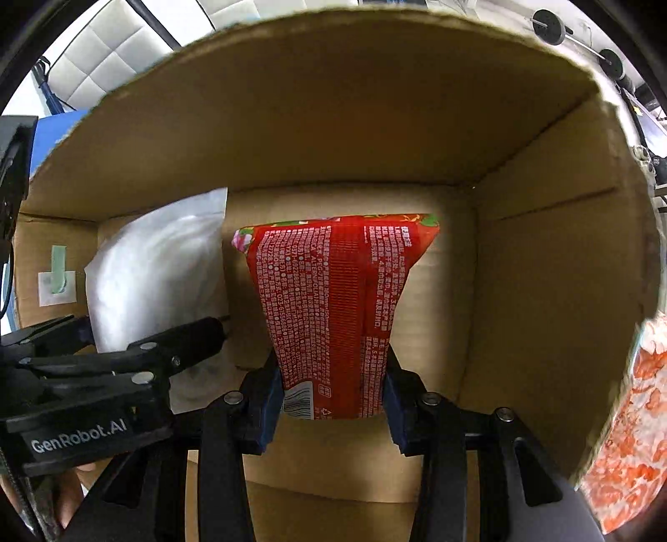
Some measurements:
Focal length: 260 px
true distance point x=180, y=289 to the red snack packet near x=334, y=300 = 82 millimetres
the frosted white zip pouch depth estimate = 109 millimetres
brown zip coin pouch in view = no
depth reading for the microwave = microwave not found
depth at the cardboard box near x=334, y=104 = 68 millimetres
